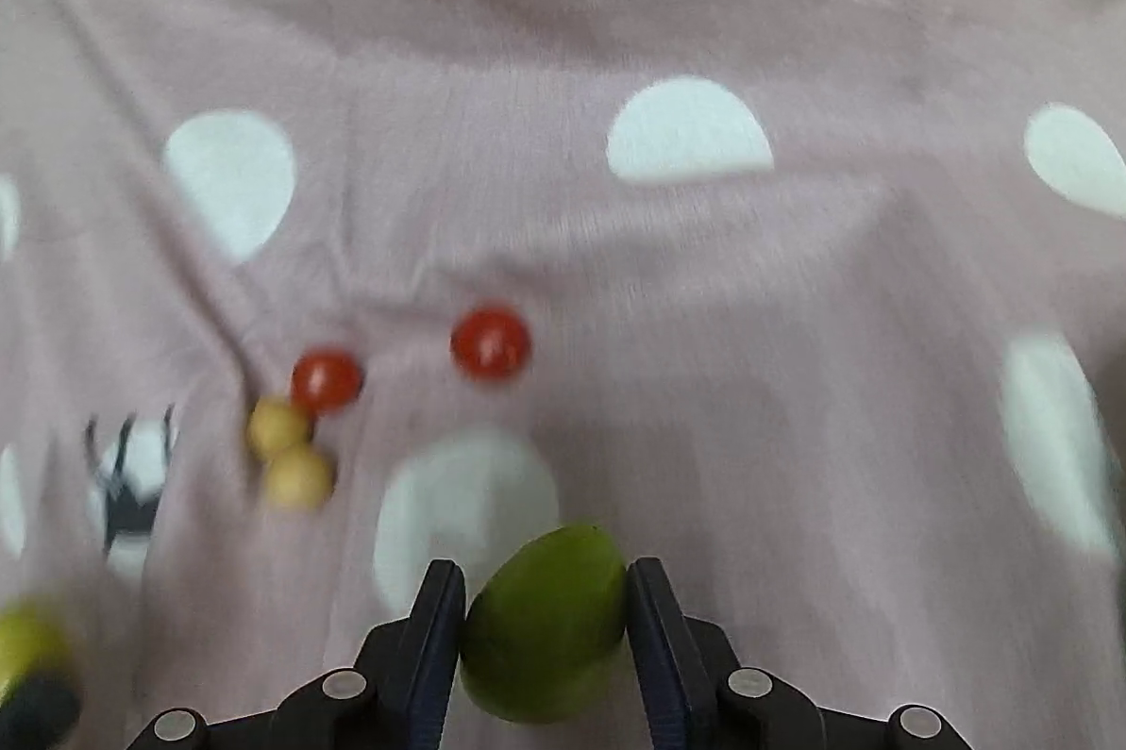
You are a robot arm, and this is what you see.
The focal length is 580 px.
- Is the green fruit at (541,636) over 0.063 m wide? (Y/N)
- N
- Answer up or down. In the frame, which way is the red cherry tomato at (489,342) from the green fruit at (541,636)?
- up
- The green fruit at (541,636) stays put while the red cherry tomato at (489,342) is moved to it. Is that move closer to the camera or farther from the camera?
- closer
- Looking at this image, is the red cherry tomato at (489,342) narrow enough for a gripper whose fingers open to 0.04 m? (Y/N)
- Y
